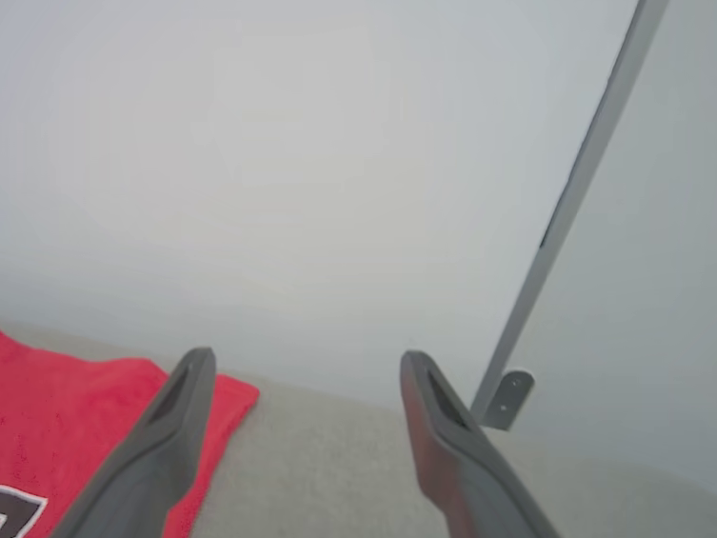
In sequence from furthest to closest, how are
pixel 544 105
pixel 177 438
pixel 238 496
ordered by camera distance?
pixel 544 105, pixel 238 496, pixel 177 438

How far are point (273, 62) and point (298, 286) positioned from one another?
0.841 feet

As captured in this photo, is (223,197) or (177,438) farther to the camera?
(223,197)

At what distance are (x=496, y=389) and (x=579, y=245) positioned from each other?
218 mm

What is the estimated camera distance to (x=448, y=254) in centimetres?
54.5

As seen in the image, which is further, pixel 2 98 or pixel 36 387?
pixel 2 98

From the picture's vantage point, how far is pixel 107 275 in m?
0.59

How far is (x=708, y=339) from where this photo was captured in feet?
1.90

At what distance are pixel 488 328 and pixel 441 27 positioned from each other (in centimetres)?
34.0

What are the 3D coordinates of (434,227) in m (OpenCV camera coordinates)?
(0.082, -0.045, 0.529)

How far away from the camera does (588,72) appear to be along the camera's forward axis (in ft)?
1.47

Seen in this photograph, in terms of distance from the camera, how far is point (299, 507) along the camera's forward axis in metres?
0.31

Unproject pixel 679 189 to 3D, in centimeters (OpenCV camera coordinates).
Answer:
(31.4, -7.8, 49.7)

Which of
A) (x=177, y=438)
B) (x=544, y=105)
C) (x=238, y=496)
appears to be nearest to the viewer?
(x=177, y=438)

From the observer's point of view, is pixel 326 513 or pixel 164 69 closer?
pixel 326 513

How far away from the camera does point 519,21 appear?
0.43 meters

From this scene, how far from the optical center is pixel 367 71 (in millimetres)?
456

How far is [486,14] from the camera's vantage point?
0.43m

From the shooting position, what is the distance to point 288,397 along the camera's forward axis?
404 millimetres

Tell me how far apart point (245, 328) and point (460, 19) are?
0.43m

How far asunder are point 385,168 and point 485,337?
249mm

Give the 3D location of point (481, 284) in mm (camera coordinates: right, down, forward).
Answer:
(139, 18, 562)

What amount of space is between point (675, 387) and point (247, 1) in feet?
2.17
